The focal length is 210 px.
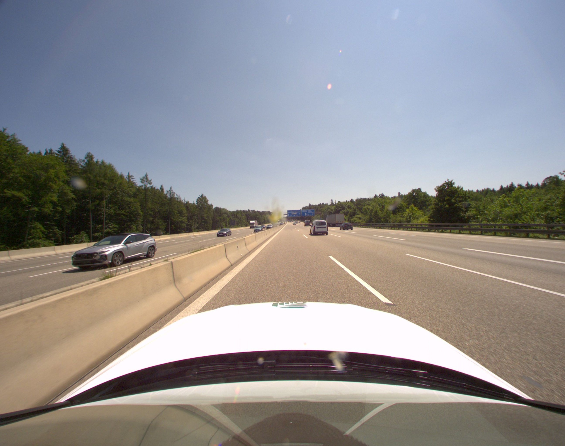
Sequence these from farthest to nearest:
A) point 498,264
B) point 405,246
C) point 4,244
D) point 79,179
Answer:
point 79,179 → point 4,244 → point 405,246 → point 498,264

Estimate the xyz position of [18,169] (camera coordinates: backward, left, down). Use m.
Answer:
(-37.51, 47.54, -9.18)

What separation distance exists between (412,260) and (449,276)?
2.53 metres

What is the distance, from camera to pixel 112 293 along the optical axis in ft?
9.11

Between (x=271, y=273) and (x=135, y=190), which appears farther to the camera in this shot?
(x=135, y=190)

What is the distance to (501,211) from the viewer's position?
83.9 feet

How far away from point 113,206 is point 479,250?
261 ft

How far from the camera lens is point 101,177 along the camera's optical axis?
57445 mm

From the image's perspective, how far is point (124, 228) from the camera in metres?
63.6

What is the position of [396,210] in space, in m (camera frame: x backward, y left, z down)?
(-55.90, -29.05, -3.03)

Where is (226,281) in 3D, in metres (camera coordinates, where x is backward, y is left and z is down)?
(-5.63, 1.60, 1.58)

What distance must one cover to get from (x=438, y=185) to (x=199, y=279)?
39164 millimetres

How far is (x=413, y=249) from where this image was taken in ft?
36.6

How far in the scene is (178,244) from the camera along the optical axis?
2607 cm

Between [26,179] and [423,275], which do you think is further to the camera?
[26,179]

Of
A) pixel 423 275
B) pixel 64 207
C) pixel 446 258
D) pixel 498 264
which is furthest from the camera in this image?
pixel 64 207

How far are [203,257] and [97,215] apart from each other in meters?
79.5

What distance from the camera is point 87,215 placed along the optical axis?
198 ft

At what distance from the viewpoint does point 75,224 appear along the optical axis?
66.8 m

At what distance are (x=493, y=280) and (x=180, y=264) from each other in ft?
24.5

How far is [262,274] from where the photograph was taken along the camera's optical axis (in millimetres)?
6422

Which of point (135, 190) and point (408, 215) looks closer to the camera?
point (408, 215)

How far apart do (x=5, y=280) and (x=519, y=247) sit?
2437 centimetres
